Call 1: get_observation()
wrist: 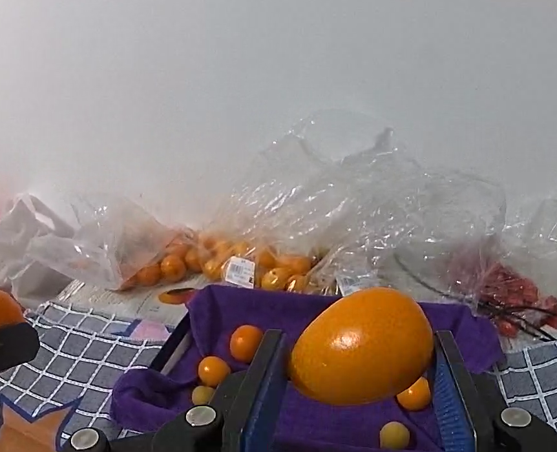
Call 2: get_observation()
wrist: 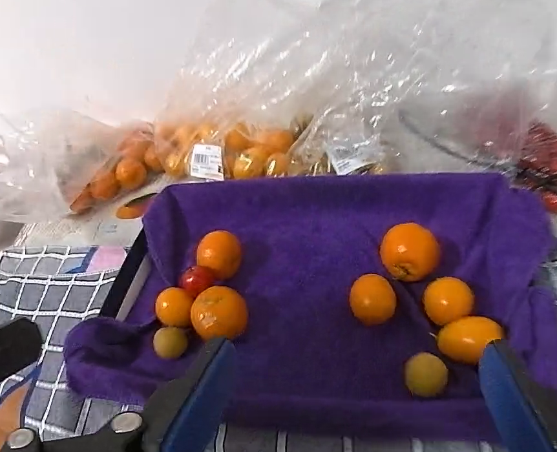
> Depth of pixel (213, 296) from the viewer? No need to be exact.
28 centimetres
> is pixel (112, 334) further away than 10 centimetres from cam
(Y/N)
Y
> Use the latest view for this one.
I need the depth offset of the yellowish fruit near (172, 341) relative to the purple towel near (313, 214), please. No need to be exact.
-8 centimetres
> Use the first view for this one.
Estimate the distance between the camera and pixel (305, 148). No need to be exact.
46 centimetres
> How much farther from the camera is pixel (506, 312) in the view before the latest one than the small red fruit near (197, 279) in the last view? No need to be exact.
11 centimetres
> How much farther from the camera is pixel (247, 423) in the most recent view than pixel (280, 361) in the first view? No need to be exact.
13 centimetres
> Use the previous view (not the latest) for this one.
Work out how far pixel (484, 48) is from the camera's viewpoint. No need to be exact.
44 centimetres
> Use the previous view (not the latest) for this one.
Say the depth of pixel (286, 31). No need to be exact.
50 centimetres
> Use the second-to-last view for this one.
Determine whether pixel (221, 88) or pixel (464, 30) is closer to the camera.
pixel (464, 30)
